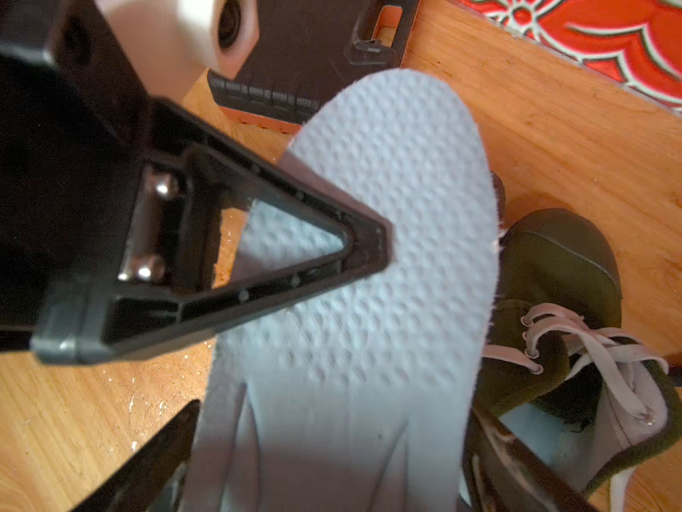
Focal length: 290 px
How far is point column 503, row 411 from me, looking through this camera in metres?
About 0.178 metres.

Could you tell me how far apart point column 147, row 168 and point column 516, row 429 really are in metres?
About 0.269 metres.

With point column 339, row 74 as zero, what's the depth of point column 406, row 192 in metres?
About -0.187 metres.

